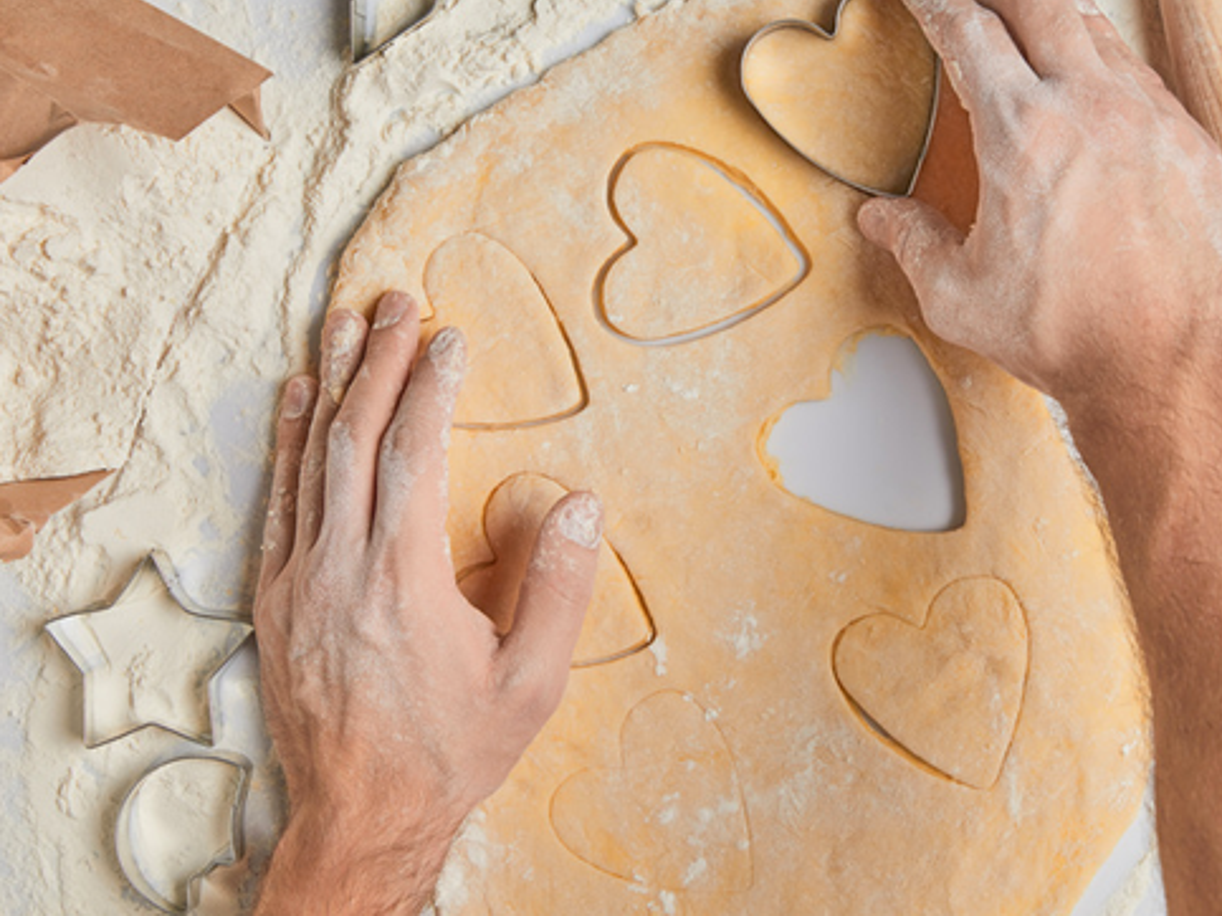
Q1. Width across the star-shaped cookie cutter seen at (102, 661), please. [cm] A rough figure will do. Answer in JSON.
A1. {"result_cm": 6}

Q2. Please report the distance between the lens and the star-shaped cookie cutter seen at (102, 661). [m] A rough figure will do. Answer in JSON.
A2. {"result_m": 0.63}

